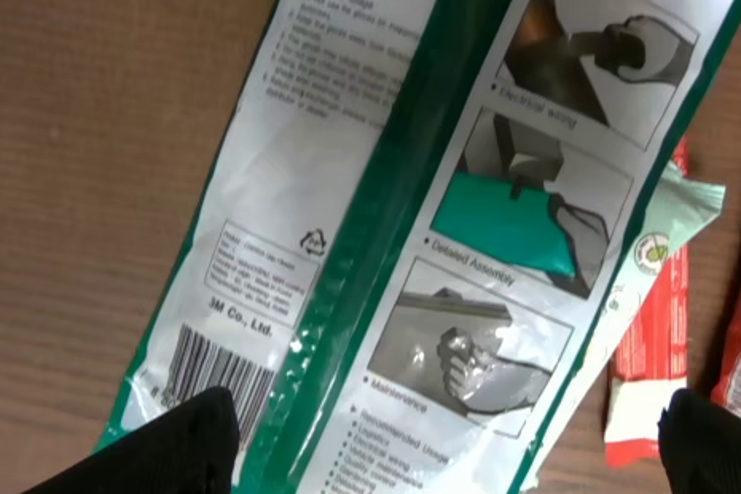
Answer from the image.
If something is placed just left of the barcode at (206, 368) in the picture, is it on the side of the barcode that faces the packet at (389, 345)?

no

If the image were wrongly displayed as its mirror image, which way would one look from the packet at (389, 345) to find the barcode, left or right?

right

